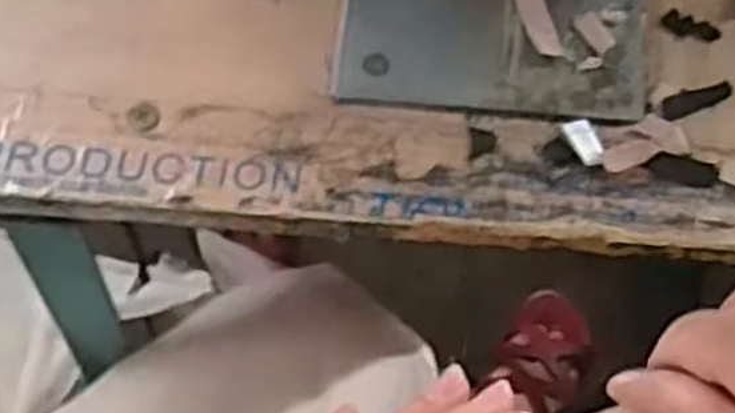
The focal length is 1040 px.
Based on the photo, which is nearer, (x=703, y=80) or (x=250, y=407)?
(x=703, y=80)

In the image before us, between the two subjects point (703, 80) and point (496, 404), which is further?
point (703, 80)

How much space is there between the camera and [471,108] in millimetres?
397

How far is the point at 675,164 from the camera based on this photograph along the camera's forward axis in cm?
38.3

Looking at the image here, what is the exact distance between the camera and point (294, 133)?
0.394m

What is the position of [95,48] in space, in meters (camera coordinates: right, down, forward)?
(-0.105, -0.062, 0.412)

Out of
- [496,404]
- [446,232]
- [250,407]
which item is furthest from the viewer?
[250,407]

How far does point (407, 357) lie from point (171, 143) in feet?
0.395

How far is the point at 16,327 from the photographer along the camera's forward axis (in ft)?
2.031

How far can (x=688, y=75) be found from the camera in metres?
0.400

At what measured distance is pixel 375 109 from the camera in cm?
39.8

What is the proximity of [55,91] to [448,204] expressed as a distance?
15.6cm

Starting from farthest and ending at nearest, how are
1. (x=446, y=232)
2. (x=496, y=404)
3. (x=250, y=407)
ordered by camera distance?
(x=250, y=407), (x=446, y=232), (x=496, y=404)

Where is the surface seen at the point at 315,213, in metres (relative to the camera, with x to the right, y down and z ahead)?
(-0.019, 0.003, 0.379)

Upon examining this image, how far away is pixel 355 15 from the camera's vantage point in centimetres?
41.8

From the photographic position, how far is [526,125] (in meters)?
0.392

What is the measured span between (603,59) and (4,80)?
23.1 centimetres

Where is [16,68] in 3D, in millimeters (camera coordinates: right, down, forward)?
(-134, -53, 408)

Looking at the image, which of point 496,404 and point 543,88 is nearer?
point 496,404

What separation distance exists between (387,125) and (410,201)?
0.033 m

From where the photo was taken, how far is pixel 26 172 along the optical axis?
1.274ft

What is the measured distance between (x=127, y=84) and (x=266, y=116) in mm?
55

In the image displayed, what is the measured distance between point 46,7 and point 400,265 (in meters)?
0.675
